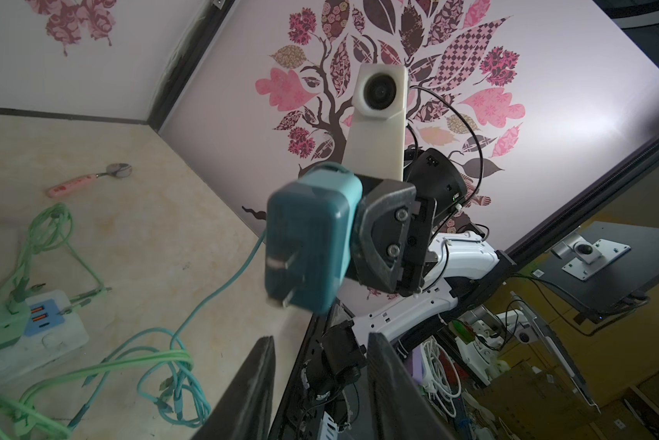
The forward distance from the fingertips along the gripper's pointing direction to the white power strip at pixel (55, 340) is 135 mm.
With respect to the gripper tips, the lateral displacement of the white power strip at pixel (55, 340) is 298 mm left.
